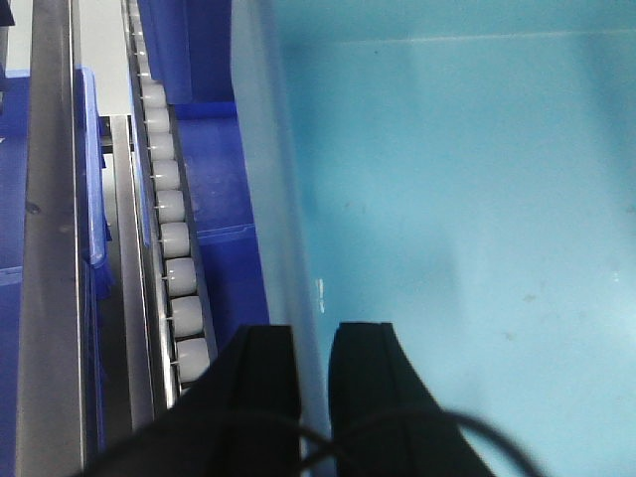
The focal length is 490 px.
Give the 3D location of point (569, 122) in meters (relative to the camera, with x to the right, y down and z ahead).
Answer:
(0.120, -0.043, 0.225)

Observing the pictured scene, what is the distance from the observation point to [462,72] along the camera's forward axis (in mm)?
220

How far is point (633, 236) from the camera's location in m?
0.21

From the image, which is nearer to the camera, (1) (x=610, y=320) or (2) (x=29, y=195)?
(1) (x=610, y=320)

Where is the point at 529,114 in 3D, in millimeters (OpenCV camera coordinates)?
(100, -46, 222)

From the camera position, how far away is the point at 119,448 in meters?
0.06

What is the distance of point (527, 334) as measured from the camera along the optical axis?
0.21m

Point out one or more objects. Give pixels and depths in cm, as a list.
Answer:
- light-blue bin (457,199): 21.5 cm

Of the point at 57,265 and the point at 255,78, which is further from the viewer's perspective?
the point at 57,265

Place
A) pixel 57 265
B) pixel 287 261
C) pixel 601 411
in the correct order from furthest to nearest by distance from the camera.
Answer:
pixel 57 265, pixel 601 411, pixel 287 261

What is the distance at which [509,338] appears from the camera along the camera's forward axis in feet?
0.69

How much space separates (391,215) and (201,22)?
0.25 meters

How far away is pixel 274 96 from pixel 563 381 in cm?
17.7

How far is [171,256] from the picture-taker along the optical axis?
42.0cm

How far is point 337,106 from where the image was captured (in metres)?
0.22

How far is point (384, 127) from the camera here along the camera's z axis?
0.22 meters

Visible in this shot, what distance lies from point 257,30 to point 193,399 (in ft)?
0.28
